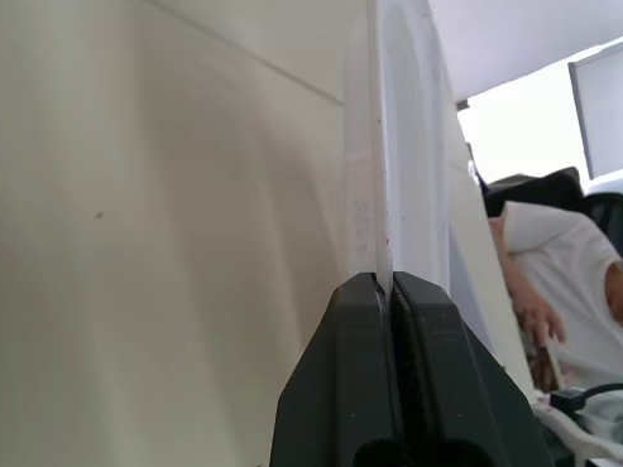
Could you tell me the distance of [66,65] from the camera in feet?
0.546

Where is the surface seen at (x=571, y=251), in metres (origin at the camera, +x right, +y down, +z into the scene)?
(0.537, 0.038, 0.994)

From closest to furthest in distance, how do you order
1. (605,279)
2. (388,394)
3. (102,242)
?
(388,394)
(102,242)
(605,279)

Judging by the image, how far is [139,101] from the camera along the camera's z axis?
0.622ft

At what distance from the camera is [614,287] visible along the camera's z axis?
38.22 inches

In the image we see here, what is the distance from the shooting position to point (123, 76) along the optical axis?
18.7cm

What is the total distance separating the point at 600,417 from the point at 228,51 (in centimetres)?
32.6

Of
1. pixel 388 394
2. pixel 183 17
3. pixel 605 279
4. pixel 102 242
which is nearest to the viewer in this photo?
pixel 388 394

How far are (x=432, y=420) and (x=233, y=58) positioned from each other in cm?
22.8

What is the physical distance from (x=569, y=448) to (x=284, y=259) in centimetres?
18.4

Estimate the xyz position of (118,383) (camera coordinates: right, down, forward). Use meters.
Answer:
(-0.055, 0.043, 0.144)

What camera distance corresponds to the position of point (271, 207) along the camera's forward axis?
240mm

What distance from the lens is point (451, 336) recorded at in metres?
0.070

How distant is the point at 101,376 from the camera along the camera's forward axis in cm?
14.0

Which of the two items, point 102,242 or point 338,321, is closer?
point 338,321

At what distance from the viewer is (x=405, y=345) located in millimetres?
73

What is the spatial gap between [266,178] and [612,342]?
39.34 inches

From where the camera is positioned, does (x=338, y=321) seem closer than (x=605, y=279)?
Yes

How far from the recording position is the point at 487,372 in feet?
0.222

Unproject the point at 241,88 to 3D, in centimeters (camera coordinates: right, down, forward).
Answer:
(-3.4, -7.2, 25.0)

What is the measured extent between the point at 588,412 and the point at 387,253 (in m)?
0.306

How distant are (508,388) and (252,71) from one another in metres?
0.230

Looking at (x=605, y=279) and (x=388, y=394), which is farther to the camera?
(x=605, y=279)
